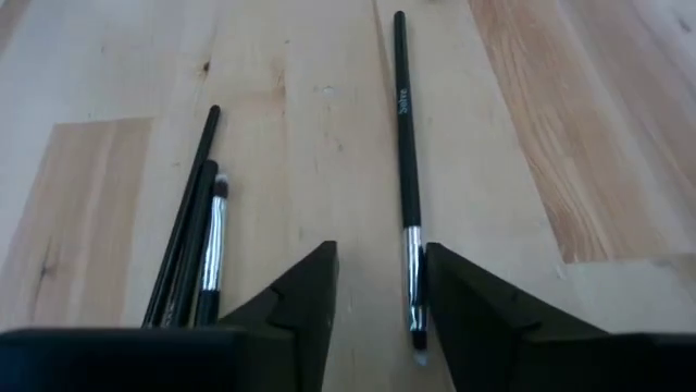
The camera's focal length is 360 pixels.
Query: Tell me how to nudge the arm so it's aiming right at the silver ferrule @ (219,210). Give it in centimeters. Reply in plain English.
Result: That's 4.6 cm to the left and 1.8 cm up.
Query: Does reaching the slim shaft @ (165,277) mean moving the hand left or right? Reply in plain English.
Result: left
